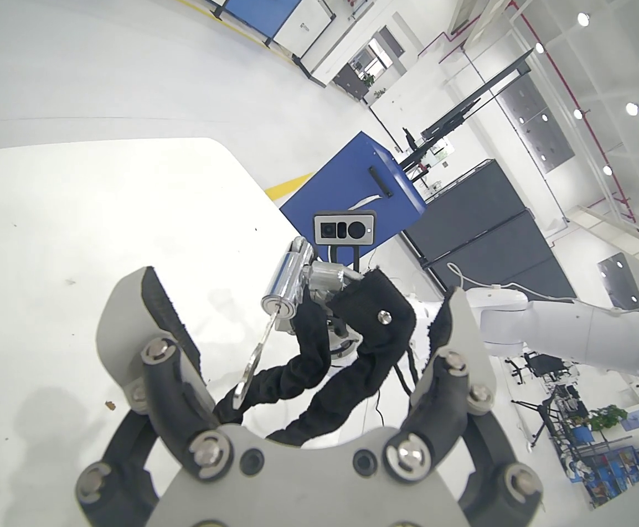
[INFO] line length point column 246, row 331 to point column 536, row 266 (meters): 4.60
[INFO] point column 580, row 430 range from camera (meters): 4.07
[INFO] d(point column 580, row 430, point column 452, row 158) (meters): 5.32
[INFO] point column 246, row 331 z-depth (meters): 0.40
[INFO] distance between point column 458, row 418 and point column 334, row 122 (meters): 5.28
